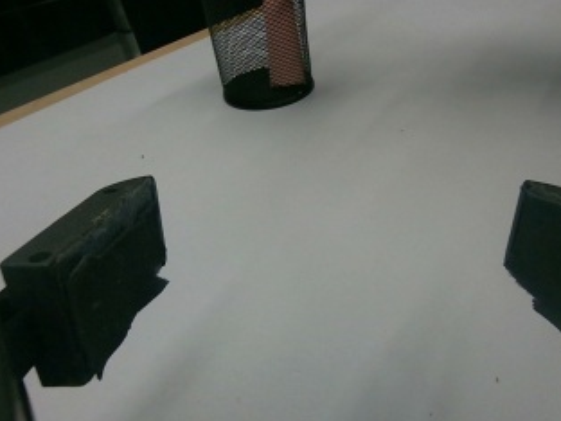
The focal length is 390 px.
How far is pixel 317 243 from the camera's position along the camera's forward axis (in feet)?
0.66

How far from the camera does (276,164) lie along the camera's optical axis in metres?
0.27

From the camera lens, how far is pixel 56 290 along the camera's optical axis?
0.07 m

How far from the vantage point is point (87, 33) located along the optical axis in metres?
1.67

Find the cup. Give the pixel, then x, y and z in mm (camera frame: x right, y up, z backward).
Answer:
(259, 51), at (-16, 125, -310)

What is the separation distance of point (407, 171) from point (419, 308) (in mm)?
103

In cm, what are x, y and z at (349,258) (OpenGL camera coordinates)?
(3.4, -2.3, -19.0)

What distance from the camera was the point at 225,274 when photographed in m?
0.20

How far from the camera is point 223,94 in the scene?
35.7 centimetres

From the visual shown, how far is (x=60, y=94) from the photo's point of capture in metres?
0.45

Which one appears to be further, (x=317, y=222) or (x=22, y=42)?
(x=22, y=42)

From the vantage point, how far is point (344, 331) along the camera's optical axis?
0.16 m

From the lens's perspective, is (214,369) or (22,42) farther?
(22,42)

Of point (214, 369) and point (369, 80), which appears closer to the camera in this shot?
point (214, 369)

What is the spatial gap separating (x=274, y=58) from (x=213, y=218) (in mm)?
157

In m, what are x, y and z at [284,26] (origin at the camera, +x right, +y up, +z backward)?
(0.004, 0.142, -0.302)

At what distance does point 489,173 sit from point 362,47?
10.14 inches

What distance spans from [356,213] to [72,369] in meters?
0.17
